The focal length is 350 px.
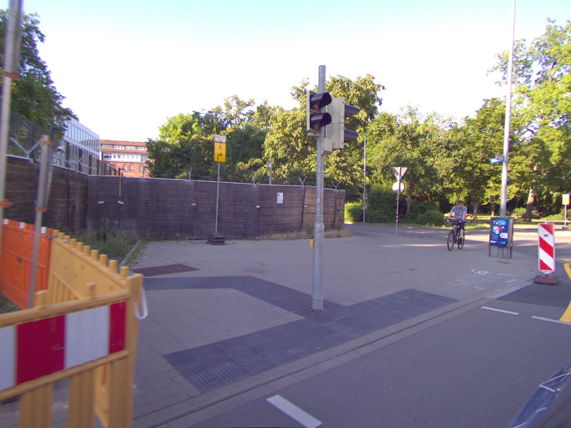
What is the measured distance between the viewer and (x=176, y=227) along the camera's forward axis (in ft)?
40.9

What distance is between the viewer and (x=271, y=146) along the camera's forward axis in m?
17.9

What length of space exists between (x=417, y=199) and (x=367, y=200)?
15.6 feet

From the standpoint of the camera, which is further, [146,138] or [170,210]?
[146,138]

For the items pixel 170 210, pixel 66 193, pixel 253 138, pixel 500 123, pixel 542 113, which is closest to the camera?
pixel 66 193

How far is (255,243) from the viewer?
1240 centimetres

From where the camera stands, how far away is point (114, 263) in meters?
7.35

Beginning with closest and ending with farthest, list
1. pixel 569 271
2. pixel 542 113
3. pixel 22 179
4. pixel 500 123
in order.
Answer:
pixel 22 179 < pixel 569 271 < pixel 500 123 < pixel 542 113

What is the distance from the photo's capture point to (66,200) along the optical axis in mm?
8484

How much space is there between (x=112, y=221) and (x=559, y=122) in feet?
164

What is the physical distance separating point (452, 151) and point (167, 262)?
3108 centimetres

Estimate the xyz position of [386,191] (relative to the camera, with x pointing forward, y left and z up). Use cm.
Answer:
(3549, -988, 217)

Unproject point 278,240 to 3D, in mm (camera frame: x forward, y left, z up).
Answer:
(13396, 276, -968)

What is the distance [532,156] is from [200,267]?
34049mm

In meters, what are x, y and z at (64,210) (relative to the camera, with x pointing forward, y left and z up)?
(8.38, 5.42, 0.08)

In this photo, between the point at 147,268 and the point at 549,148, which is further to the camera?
the point at 549,148

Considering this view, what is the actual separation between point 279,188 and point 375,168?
3120 centimetres

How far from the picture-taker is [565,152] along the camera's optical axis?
137 feet

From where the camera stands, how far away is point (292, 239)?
13645 mm

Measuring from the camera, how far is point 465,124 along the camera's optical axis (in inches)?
1623

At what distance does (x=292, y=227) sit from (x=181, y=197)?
4863 millimetres

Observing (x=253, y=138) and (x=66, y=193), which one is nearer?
(x=66, y=193)
